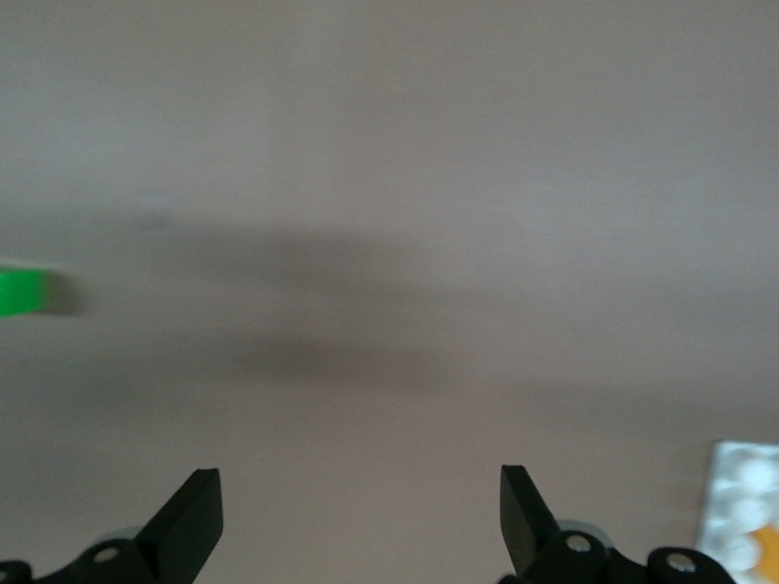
Relative to the jaws, the side-to-side position of the green brick at pixel (23, 292) is 256 mm left.
Looking through the camera, the green brick at pixel (23, 292) is about 337 mm away.
The vertical component of the green brick at pixel (23, 292)'s offset from the gripper axis, in the wrist image, is 50 mm up.
